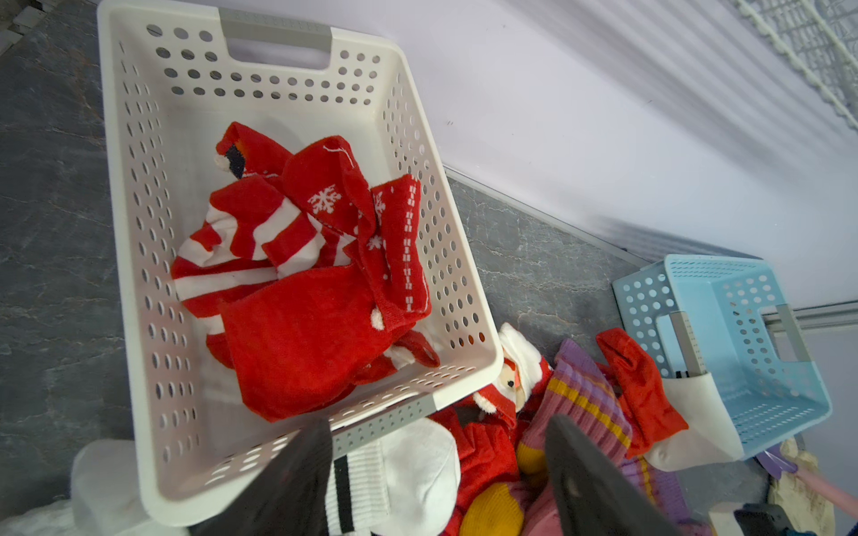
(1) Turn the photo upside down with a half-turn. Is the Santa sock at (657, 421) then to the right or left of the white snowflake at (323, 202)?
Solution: left
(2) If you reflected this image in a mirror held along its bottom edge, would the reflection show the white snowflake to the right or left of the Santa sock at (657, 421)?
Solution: left
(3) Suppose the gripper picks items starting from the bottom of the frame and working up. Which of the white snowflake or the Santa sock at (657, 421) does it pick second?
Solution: the white snowflake
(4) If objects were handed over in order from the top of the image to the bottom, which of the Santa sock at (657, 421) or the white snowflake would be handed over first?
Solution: the white snowflake
